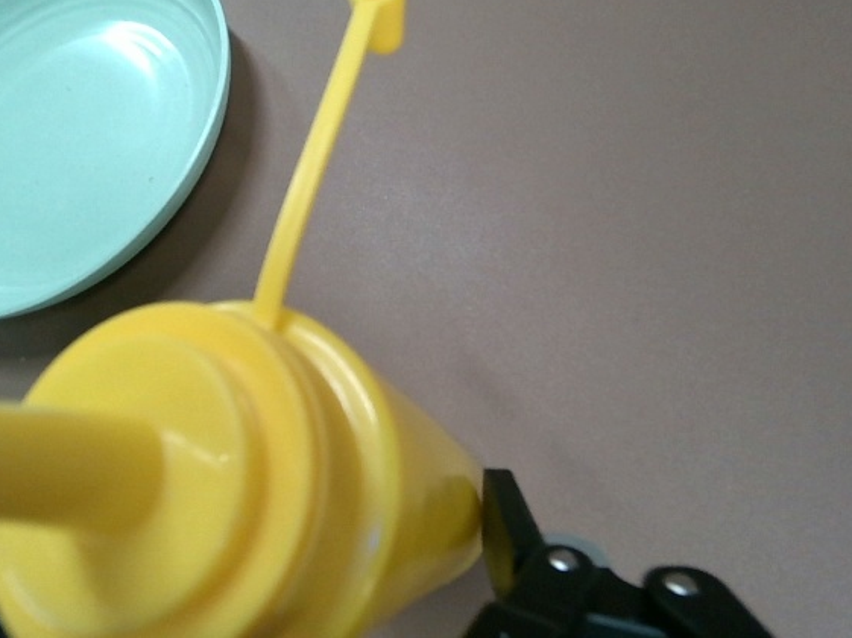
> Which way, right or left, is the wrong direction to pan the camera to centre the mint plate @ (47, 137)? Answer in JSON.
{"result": "right"}
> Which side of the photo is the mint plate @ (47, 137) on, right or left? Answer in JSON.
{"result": "left"}
